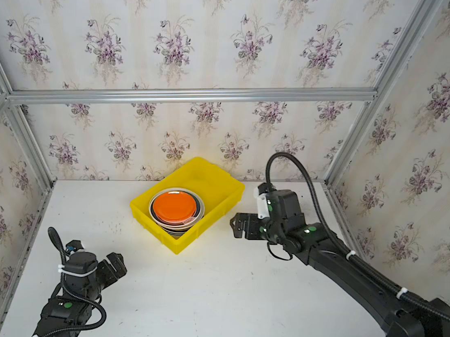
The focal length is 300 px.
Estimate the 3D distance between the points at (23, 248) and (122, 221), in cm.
36.8
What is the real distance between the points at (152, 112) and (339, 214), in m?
0.833
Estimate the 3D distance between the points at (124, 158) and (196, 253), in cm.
49.7
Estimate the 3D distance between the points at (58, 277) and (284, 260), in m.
0.515
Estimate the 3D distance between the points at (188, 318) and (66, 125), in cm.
81.7
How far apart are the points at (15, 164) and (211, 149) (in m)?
0.722
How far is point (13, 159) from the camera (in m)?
1.041
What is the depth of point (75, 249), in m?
0.736
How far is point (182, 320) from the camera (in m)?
0.870
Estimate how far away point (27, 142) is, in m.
1.078
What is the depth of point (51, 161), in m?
1.206
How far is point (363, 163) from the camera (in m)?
1.112
